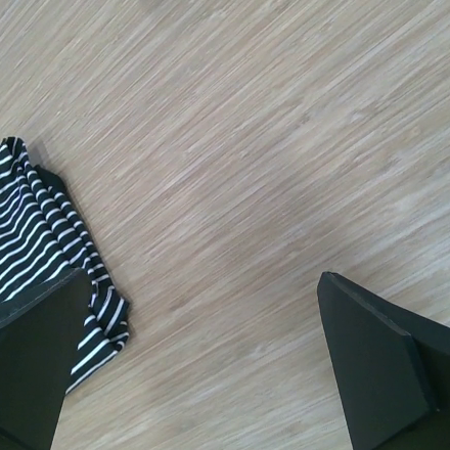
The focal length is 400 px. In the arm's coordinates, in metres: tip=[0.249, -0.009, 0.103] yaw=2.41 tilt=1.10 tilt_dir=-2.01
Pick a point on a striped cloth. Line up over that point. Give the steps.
Striped cloth: pixel (16, 232)
Where the gripper would land: (282, 287)
Error right in the image ≈ -0.196 m
Error up in the image ≈ 0.042 m
Image right, in the arm's axes = (cos(yaw), sin(yaw)) = (cos(2.41), sin(2.41)) = (-0.744, 0.668)
Image up, in the arm's axes = (-sin(yaw), cos(yaw)) = (-0.668, -0.744)
Move = error right * image right + error up * image up = -0.196 * (-0.744, 0.668) + 0.042 * (-0.668, -0.744) = (0.118, -0.162) m
Target = tip + move = (0.249, -0.009) + (0.118, -0.162) = (0.367, -0.171) m
Length of the move = sqrt(0.118^2 + (-0.162)^2) = 0.200 m
Already lined up (within 0.02 m)? 0.200 >= 0.02, so no
